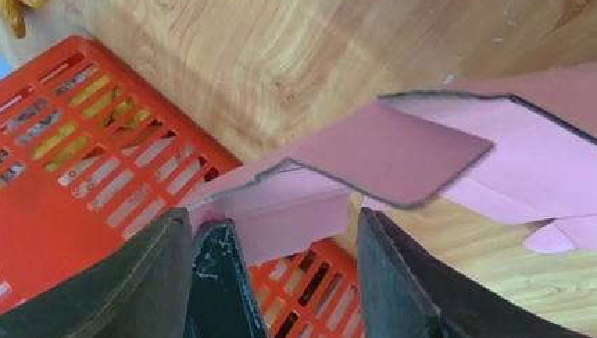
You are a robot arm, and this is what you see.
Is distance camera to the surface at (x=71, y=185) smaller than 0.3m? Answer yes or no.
no
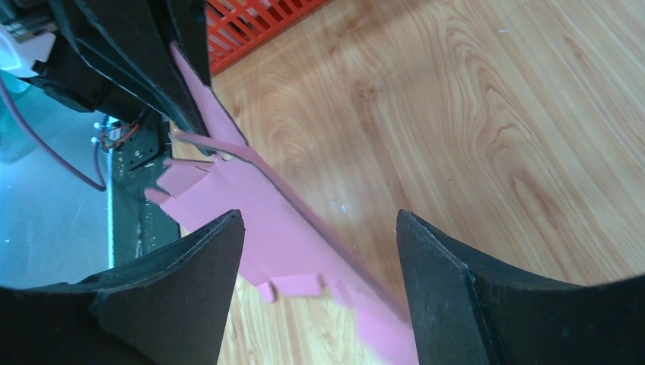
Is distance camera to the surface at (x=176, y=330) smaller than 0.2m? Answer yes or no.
yes
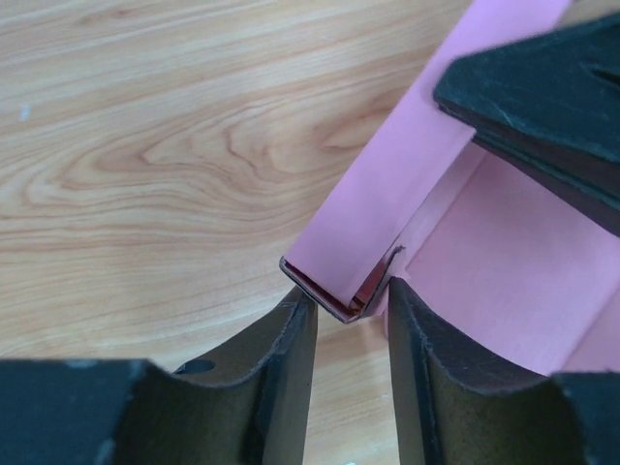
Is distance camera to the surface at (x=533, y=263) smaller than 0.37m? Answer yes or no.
yes
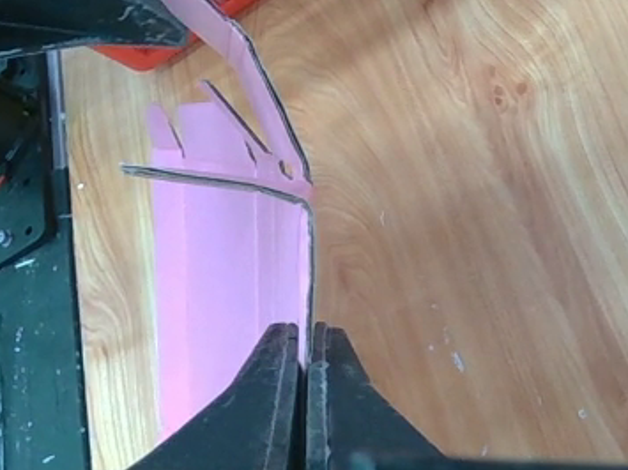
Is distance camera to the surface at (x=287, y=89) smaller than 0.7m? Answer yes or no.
yes
